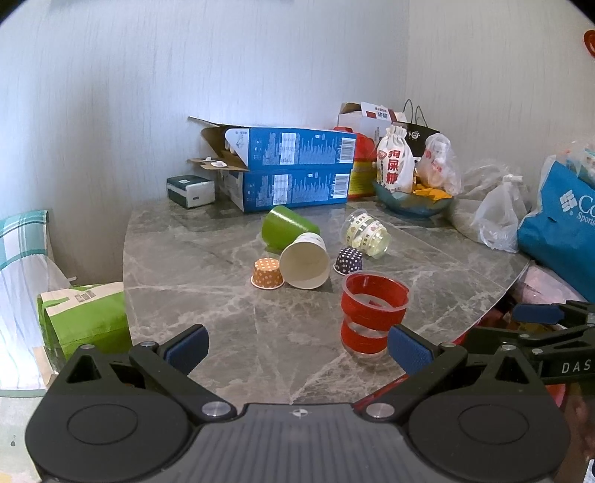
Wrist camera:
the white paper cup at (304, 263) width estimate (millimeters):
69
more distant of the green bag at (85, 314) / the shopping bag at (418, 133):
shopping bag
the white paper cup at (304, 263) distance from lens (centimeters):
38
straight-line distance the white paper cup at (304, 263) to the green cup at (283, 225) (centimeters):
10
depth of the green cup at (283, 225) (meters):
0.45
